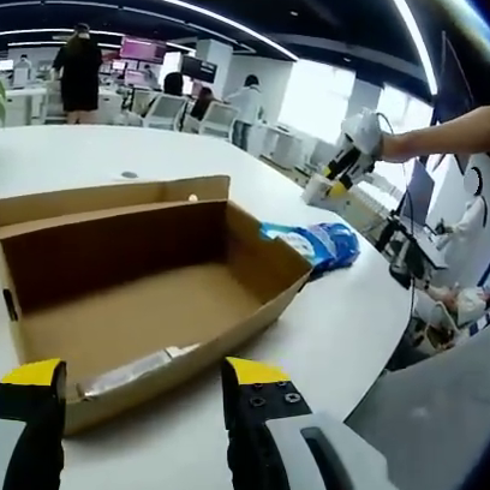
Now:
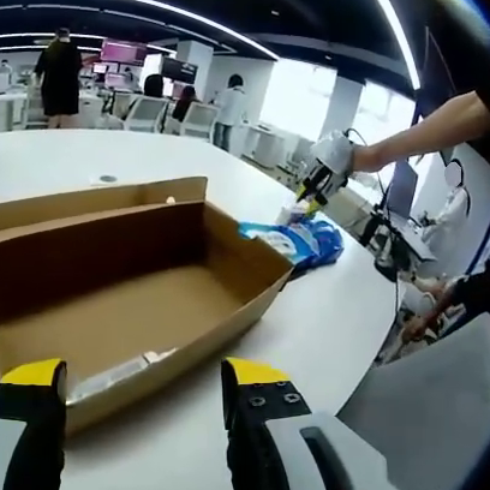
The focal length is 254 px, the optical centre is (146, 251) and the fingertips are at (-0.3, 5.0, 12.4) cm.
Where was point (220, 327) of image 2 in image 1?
[237, 326]
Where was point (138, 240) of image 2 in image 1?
[160, 237]
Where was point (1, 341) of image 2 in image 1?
[24, 332]
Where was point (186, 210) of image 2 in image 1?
[209, 208]
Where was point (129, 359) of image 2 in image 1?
[151, 353]
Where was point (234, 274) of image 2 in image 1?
[253, 274]
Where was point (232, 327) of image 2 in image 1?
[249, 327]
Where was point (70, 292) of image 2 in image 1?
[92, 286]
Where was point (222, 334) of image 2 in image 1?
[239, 334]
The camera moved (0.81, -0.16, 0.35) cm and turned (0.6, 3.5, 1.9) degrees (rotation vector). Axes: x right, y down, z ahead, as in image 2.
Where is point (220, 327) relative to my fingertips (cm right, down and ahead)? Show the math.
In image 1: (237, 326)
Lens distortion: small
Without the rotation = (237, 326) rotated by (-0.6, -3.5, -1.9) degrees = (223, 325)
Disparity in x = 223 - 220 = 3 px, too small to triangulate
Estimated depth ≈ 19.0 cm
Right of the camera ≈ 5.9 cm
Down from the camera ≈ 6.1 cm
From the fingertips = (right, down, depth) - fingertips = (5.9, 6.1, 19.0) - (-0.3, 5.0, 12.4) = (6.2, 1.1, 6.6) cm
Between the fingers? no
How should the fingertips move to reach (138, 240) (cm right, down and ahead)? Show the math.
In image 1: (160, 237)
Lens distortion: small
Without the rotation = (160, 237) rotated by (-0.6, -3.5, -1.9) degrees = (144, 239)
Disparity in x = 144 - 138 = 6 px, too small to triangulate
Estimated depth ≈ 29.9 cm
Right of the camera = (x - centre x) * depth / focal length = (138 - 146) * 29.9 / 254 = -0.9 cm
Down from the camera = (y - centre y) * depth / focal length = (240 - 251) * 29.9 / 254 = -1.3 cm
From the fingertips = (right, down, depth) - fingertips = (-0.9, -1.3, 29.9) - (-0.3, 5.0, 12.4) = (-0.6, -6.3, 17.5) cm
Between the fingers? no
